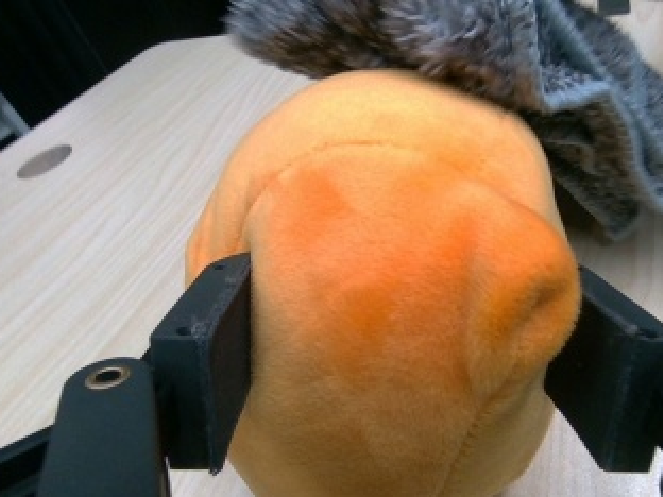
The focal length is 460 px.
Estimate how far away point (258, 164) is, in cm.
9.4
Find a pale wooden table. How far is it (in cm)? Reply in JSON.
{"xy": [30, 279], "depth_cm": 28.2}
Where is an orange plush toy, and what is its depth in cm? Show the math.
Pixel: (383, 287)
Edges: (253, 290), (581, 290)
Apparent span = 581 - 253 = 328 px
Actual span ~ 5.5 cm
Depth = focal length * actual span / apparent span = 460 * 5.5 / 328 = 7.7 cm
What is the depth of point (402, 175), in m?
0.079
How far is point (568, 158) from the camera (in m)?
0.155
